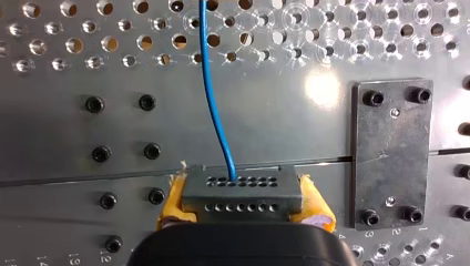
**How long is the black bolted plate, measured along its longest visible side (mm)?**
99 millimetres

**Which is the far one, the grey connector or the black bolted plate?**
the black bolted plate

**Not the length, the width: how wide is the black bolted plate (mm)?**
50 millimetres

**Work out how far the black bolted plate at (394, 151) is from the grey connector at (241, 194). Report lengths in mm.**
148 millimetres

